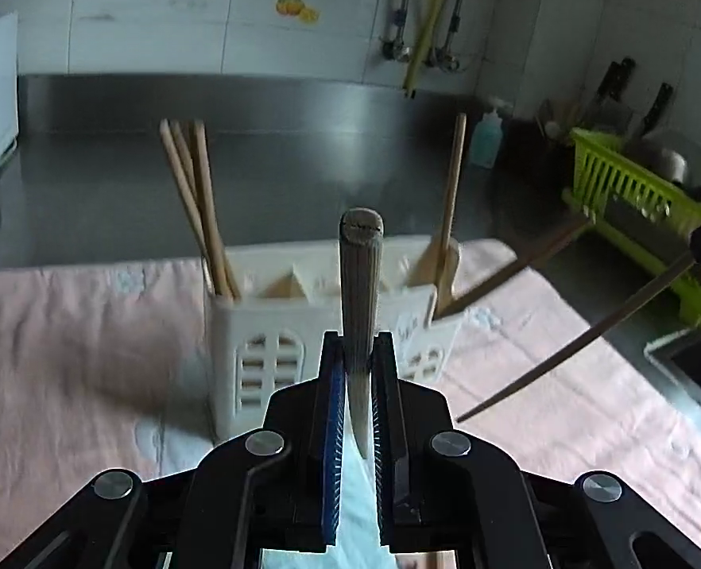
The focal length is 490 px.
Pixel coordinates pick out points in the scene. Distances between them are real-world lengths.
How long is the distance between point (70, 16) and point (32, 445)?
824mm

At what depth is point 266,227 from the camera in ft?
2.188

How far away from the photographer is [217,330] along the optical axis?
0.951 feet

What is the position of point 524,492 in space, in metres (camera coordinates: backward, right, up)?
(-0.066, 0.026, -0.032)

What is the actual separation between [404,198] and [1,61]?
74.9 cm

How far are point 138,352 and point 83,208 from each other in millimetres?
322

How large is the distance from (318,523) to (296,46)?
41.18 inches

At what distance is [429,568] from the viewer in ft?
0.968

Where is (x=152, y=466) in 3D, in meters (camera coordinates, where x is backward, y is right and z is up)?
(-0.323, -0.144, -0.137)

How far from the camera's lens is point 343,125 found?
1087mm

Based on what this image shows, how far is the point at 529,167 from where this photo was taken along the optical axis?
1059mm

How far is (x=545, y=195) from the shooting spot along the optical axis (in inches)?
39.78

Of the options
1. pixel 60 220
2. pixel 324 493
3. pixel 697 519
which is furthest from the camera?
pixel 60 220

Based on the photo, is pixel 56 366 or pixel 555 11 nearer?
pixel 56 366

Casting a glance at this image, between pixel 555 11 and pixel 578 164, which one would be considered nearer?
pixel 578 164

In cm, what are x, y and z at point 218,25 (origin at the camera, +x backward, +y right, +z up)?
(-86.8, -27.2, 51.8)

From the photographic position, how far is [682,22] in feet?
2.616

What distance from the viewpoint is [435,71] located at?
1103mm

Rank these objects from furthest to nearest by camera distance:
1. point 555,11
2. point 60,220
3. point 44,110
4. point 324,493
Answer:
point 555,11
point 44,110
point 60,220
point 324,493

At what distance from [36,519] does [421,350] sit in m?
0.309

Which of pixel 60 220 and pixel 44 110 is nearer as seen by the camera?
pixel 60 220

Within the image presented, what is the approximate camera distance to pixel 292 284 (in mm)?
348

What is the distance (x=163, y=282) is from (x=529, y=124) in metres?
0.927
